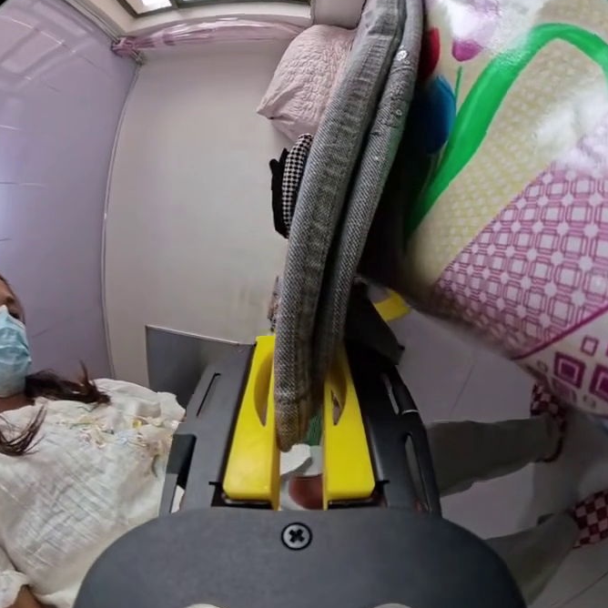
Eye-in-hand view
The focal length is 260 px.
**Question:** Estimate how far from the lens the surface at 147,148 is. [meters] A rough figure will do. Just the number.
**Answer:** 1.81

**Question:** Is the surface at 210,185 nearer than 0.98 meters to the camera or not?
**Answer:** no

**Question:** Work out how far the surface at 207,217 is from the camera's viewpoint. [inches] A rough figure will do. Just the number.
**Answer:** 82

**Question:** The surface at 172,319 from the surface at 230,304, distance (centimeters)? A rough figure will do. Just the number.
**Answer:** 63

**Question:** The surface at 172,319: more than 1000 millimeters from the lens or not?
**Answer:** yes

